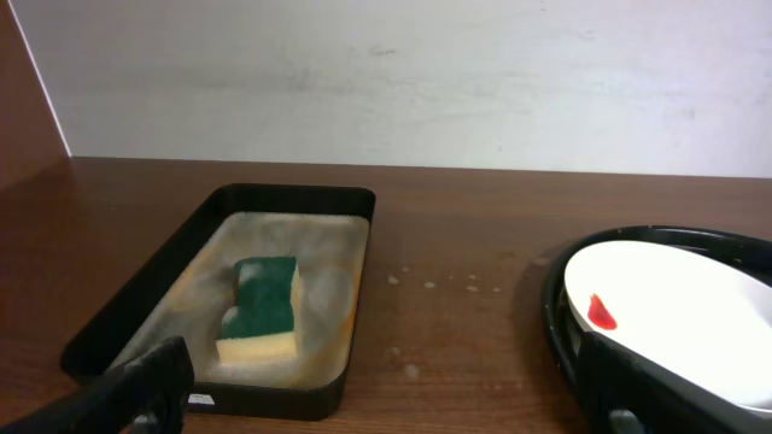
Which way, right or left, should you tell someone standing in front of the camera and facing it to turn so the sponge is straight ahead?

right

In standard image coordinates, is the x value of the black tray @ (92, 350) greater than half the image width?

no

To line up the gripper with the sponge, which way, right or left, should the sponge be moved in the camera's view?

right

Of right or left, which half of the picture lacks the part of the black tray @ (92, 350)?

right

